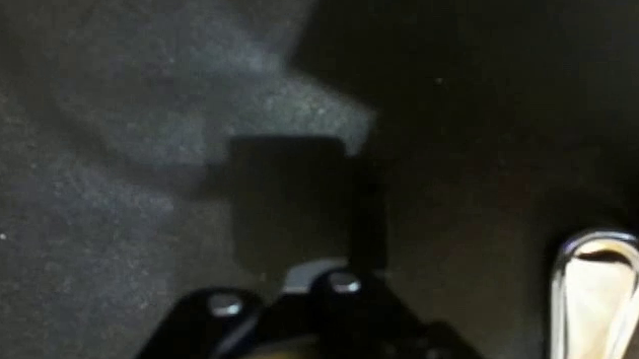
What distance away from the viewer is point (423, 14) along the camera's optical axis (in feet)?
0.50

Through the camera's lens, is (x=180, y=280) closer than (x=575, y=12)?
No

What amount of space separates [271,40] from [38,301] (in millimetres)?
80

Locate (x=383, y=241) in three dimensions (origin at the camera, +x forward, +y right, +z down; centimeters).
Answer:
(13.9, 1.2, 1.2)

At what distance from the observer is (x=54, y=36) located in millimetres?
160

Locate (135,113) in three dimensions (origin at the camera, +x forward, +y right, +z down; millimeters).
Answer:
(163, -38, -14)

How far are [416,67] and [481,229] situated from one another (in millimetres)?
40

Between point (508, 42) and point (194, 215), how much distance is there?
0.08m

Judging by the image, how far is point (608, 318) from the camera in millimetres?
167

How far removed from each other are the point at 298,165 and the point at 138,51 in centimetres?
4.1

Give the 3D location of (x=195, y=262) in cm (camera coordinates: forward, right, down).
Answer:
(17.2, -2.7, 1.9)

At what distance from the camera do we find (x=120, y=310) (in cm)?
17.6

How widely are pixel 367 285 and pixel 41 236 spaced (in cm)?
8.5

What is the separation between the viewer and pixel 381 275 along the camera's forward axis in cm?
12.9

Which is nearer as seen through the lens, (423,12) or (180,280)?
(423,12)

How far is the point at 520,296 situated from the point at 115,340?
9.4 cm

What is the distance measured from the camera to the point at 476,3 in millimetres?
152

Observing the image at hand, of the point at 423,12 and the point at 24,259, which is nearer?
the point at 423,12

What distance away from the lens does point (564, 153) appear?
15.9cm

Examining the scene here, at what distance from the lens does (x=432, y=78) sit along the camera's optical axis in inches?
6.17

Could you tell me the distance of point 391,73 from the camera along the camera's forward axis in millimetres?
157
